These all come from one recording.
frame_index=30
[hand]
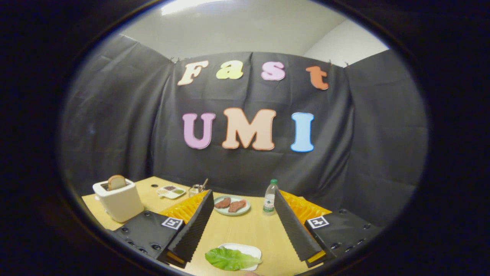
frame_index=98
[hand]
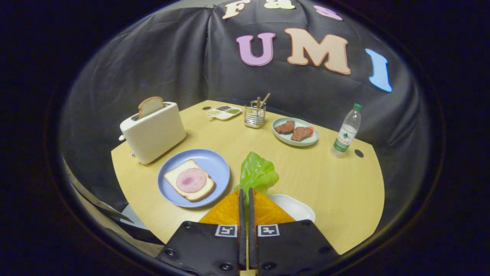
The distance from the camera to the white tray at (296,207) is 242 millimeters.
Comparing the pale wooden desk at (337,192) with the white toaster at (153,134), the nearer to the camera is the pale wooden desk.
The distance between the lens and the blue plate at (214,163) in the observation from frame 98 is 349 millimeters.
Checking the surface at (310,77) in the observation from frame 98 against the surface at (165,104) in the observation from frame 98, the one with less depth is the surface at (165,104) in the observation from frame 98.
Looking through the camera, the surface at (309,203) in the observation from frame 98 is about 254 millimeters away.
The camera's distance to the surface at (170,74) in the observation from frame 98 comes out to 646 millimeters.
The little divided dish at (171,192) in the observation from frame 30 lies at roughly 591 millimeters from the camera.
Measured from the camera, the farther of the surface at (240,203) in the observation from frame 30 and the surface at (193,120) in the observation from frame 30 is the surface at (193,120) in the observation from frame 30.
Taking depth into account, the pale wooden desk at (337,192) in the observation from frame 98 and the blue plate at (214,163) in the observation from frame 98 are 374 millimeters apart.
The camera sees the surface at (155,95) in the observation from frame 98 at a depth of 640 millimeters.
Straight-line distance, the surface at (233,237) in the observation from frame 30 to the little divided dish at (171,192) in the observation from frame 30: 478 millimeters.
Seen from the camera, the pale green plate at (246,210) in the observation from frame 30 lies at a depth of 539 millimeters.
